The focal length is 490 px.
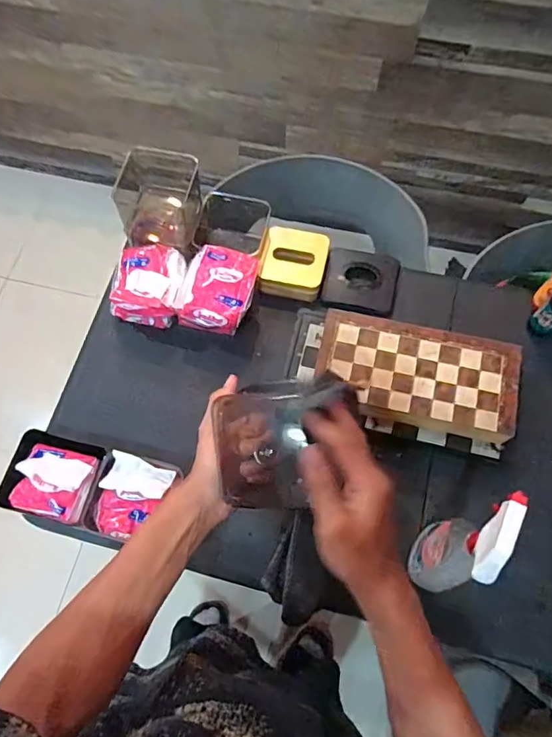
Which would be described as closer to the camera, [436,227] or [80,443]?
[80,443]

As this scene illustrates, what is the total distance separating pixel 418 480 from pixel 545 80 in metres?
1.14

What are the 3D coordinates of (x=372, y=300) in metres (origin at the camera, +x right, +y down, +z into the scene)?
(0.163, -0.109, 0.870)

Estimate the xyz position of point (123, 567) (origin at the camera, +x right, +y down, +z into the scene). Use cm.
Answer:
(-13.7, 18.0, 41.1)

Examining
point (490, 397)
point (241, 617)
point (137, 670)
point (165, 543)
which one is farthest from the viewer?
point (241, 617)

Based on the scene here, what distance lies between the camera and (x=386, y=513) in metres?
0.36

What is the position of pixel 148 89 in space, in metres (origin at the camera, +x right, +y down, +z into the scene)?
(-0.403, -0.847, 1.590)

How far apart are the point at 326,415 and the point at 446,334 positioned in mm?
441

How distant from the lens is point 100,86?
1651mm

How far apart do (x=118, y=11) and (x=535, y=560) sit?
1725 millimetres

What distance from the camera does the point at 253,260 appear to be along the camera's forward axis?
2.563 feet

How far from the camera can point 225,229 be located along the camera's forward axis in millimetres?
1074

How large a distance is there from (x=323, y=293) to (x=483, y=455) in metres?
0.37

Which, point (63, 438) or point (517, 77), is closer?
point (63, 438)

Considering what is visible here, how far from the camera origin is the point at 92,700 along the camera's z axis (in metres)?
0.35

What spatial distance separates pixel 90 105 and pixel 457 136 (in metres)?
1.19

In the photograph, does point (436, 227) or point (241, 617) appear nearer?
point (241, 617)

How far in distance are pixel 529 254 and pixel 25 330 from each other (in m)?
1.55

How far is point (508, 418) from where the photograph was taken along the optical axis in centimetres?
69.8

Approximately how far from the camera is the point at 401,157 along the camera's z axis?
1.60m

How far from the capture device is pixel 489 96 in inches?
54.44

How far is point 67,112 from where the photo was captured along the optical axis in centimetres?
174.2

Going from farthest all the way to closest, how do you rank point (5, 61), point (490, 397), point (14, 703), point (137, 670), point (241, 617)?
point (5, 61)
point (241, 617)
point (490, 397)
point (137, 670)
point (14, 703)
